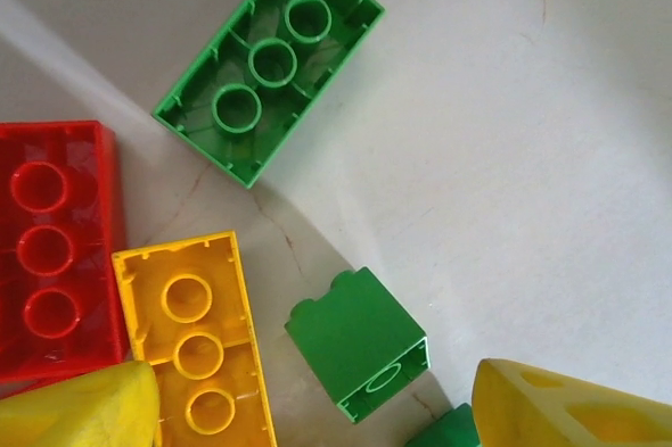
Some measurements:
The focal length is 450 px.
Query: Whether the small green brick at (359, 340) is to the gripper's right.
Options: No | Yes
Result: Yes
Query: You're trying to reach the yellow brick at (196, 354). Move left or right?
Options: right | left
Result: left
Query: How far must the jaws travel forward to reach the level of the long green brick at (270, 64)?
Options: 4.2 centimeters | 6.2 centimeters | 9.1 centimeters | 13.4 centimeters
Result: 6.2 centimeters
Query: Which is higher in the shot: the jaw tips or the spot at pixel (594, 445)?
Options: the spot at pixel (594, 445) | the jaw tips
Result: the jaw tips
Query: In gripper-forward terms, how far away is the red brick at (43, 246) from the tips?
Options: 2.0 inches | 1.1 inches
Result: 1.1 inches
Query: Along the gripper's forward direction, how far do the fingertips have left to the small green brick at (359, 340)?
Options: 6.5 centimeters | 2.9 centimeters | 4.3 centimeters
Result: 2.9 centimeters
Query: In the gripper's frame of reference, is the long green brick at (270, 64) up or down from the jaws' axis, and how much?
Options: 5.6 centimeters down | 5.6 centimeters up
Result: 5.6 centimeters up
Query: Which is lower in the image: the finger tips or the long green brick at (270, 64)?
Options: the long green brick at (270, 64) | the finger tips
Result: the finger tips
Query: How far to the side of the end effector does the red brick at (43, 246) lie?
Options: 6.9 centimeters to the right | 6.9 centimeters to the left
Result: 6.9 centimeters to the left
